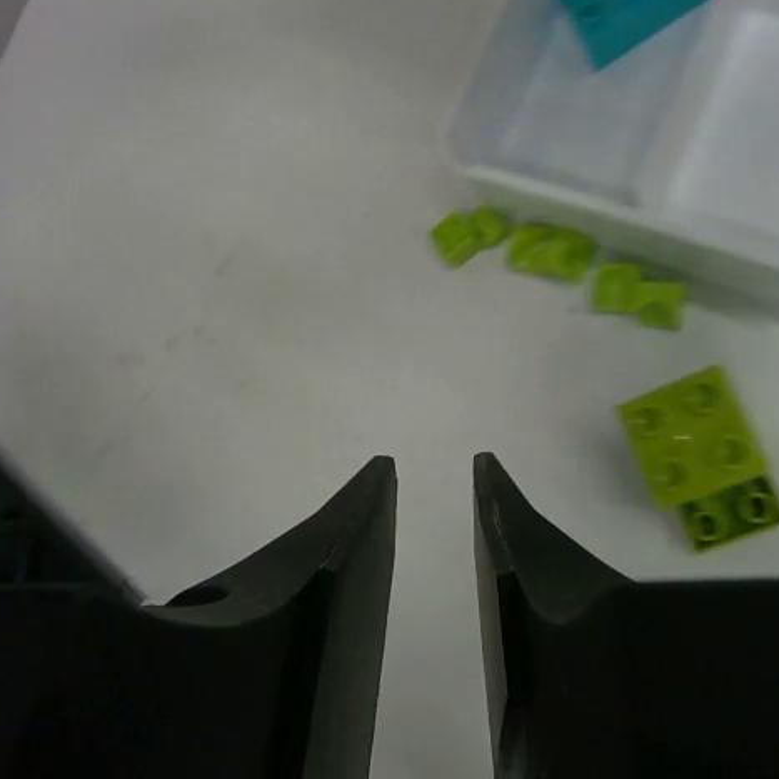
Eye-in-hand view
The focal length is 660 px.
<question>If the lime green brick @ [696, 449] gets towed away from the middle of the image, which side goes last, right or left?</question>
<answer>left</answer>
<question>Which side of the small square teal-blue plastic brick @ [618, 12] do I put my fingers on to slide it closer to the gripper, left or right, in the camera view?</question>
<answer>right</answer>
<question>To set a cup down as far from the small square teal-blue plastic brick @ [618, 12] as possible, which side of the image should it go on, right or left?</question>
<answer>left</answer>
